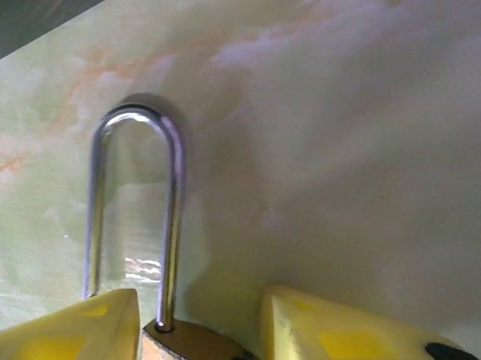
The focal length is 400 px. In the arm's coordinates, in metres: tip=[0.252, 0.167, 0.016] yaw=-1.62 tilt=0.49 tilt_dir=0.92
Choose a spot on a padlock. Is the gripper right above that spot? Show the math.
Padlock: at (183, 358)
Going straight down, the gripper lands at: (212, 291)
Gap right in the picture ≈ -0.003 m
Gap up in the picture ≈ -0.012 m
Picture right, in the arm's axes = (cos(yaw), sin(yaw)) = (cos(-1.62), sin(-1.62)) = (-0.049, -0.999)
Picture up, in the arm's axes = (-sin(yaw), cos(yaw)) = (0.999, -0.049)
Move = gap right · picture right + gap up · picture up = -0.003 · (-0.049, -0.999) + (-0.012) · (0.999, -0.049) = (-0.012, 0.004) m
Goal = tip + move = (0.252, 0.167) + (-0.012, 0.004) = (0.240, 0.171) m
Length of the move = √((-0.012)² + 0.004²) = 0.013 m
Lined up (within 0.02 m)? 0.013 < 0.02, so yes
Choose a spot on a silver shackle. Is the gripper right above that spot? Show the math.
Silver shackle: at (134, 168)
Going straight down, the gripper lands at: (212, 291)
Gap right in the picture ≈ -0.020 m
Gap up in the picture ≈ 0.030 m
Picture right, in the arm's axes = (cos(yaw), sin(yaw)) = (cos(-1.62), sin(-1.62)) = (-0.049, -0.999)
Picture up, in the arm's axes = (-sin(yaw), cos(yaw)) = (0.999, -0.049)
Move = gap right · picture right + gap up · picture up = -0.020 · (-0.049, -0.999) + 0.030 · (0.999, -0.049) = (0.031, 0.019) m
Goal = tip + move = (0.252, 0.167) + (0.031, 0.019) = (0.283, 0.186) m
Length of the move = √(0.031² + 0.019²) = 0.036 m
Lined up (within 0.02 m)? 0.036 ≥ 0.02, so no
